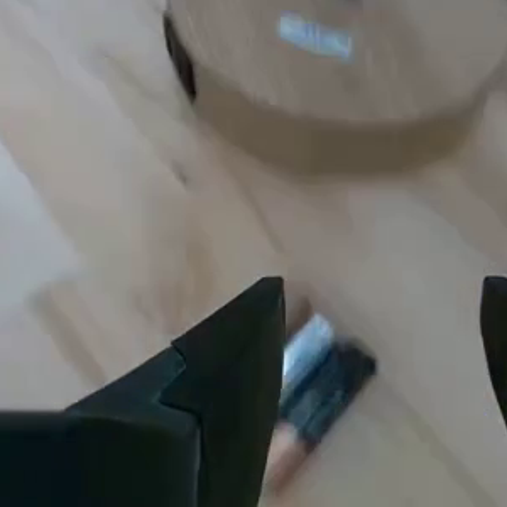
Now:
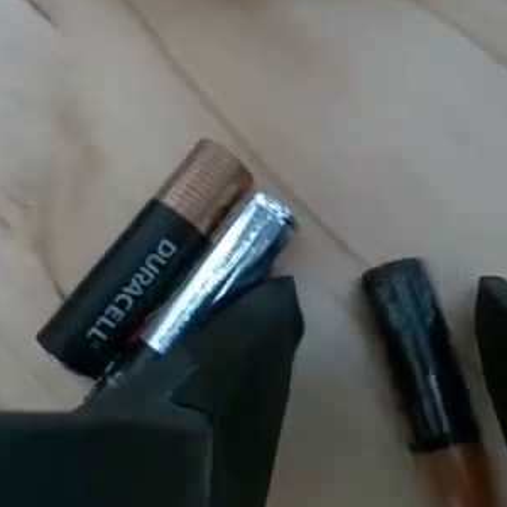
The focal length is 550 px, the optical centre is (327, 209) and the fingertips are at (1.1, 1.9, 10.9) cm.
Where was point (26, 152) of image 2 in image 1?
[165, 271]
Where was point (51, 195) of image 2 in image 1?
[179, 300]
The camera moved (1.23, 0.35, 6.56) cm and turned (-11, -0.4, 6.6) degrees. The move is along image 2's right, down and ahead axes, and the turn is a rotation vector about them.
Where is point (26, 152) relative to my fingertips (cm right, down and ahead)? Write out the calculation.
In image 1: (165, 271)
Lens distortion: small
Corrected for the turn = (165, 271) rotated by (11, 0.4, -6.6) degrees = (172, 183)
Parallax in x = 172 - 26 = 146 px
Pixels from centre = 172 - 327 = -155 px
Depth = (focal length * move right - pixels from centre * move ahead) / parallax = (550 * 1.23 - (-155) * 6.56) / 146 = (676.5 - (-1016.8)) / 146 = 1693.3 / 146 = 11.6 cm
Right of the camera = (x - centre x) * depth / focal length = (26 - 327) * 11.6 / 550 = -6.3 cm
Down from the camera = (y - centre y) * depth / focal length = (152 - 209) * 11.6 / 550 = -1.2 cm
Offset = (right, down, depth) - fingertips = (-6.3, -1.2, 11.6) - (1.1, 1.9, 10.9) = (-7.4, -3.1, 0.7) cm
Is that point where the fingertips would close? no
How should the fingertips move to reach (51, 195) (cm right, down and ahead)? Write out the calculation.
In image 1: (179, 300)
Lens distortion: small
Corrected for the turn = (179, 300) rotated by (11, 0.4, -6.6) degrees = (191, 210)
Parallax in x = 191 - 51 = 140 px
Pixels from centre = 191 - 327 = -136 px
Depth = (focal length * move right - pixels from centre * move ahead) / parallax = (550 * 1.23 - (-136) * 6.56) / 140 = (676.5 - (-892.16)) / 140 = 1568.66 / 140 = 11.2 cm
Right of the camera = (x - centre x) * depth / focal length = (51 - 327) * 11.2 / 550 = -5.6 cm
Down from the camera = (y - centre y) * depth / focal length = (195 - 209) * 11.2 / 550 = -0.3 cm
Offset = (right, down, depth) - fingertips = (-5.6, -0.3, 11.2) - (1.1, 1.9, 10.9) = (-6.7, -2.2, 0.3) cm
Is that point where the fingertips would close? no
